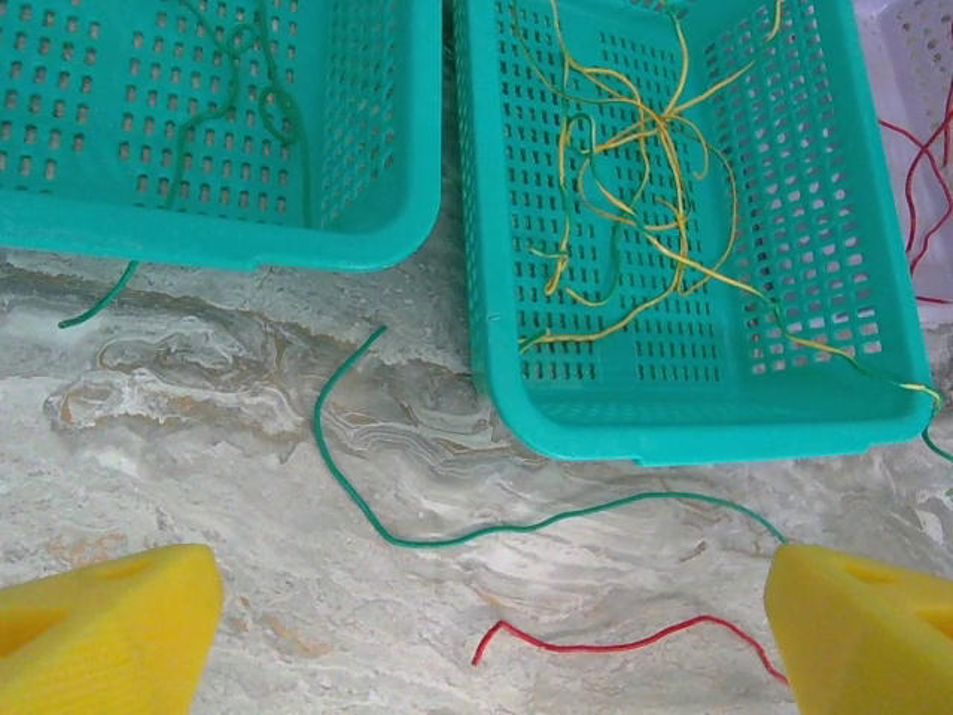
| tool tip to the teal basket near column 700, row 383 (cm) | 32.4 |
